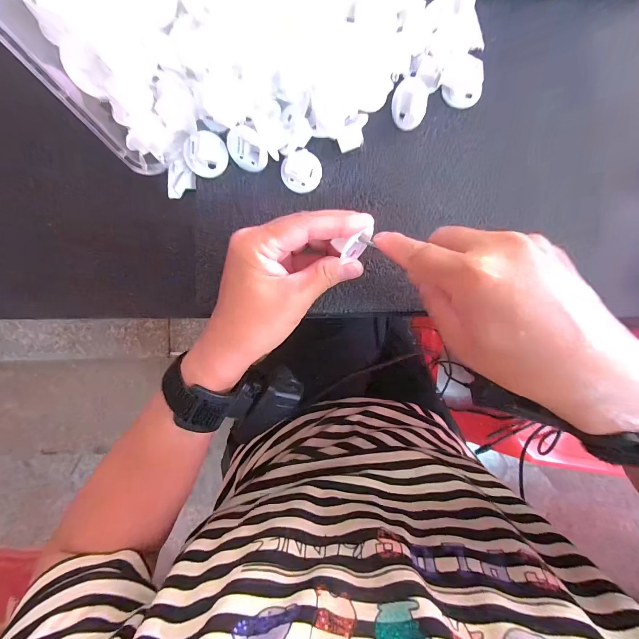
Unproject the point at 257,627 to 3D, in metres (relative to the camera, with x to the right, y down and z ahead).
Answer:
(-0.033, 0.167, 0.167)

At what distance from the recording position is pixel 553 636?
0.159m

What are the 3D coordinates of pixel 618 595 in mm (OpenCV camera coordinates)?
(175, 161, 180)

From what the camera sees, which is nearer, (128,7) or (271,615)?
(271,615)

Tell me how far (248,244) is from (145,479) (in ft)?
0.614

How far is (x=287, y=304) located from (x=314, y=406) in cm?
21.1

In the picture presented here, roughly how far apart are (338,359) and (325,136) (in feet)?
0.816

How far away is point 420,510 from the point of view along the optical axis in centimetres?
24.0

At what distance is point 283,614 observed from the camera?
6.68 inches

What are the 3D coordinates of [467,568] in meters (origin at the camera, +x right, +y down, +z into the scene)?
(0.092, 0.156, 0.193)

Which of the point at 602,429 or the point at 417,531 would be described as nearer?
the point at 602,429

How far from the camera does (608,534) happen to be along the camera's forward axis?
1.365 feet

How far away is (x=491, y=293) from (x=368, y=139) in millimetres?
177

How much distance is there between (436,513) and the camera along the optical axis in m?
0.235

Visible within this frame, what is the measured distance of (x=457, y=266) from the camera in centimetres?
16.0

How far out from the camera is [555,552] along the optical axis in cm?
21.2

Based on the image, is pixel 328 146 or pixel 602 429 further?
pixel 328 146

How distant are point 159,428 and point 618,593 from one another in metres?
0.312

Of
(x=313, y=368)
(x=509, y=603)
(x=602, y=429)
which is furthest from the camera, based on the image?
(x=313, y=368)

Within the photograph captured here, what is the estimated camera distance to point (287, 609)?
17.2 centimetres

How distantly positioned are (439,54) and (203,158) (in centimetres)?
20.3

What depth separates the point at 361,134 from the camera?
0.820 ft

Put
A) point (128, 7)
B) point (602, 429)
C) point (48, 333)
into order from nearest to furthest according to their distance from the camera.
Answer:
point (602, 429) < point (128, 7) < point (48, 333)
